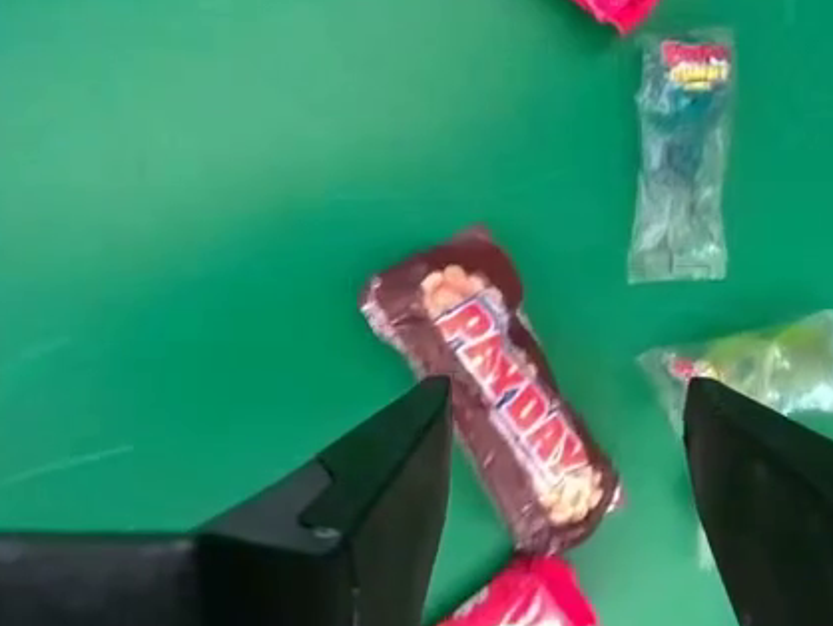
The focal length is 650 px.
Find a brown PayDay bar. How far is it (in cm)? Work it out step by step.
Location: (441, 302)
Edges: (418, 255), (587, 537)
Size in pixels = √((587 - 418)² + (537 - 255)²) = 329 px
Physical size ≈ 9.2 cm
Depth = focal length × physical size / size in pixels = 650 × 9.2 / 329 = 18.2 cm
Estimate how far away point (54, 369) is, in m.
0.157
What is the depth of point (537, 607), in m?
0.188
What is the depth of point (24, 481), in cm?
15.8
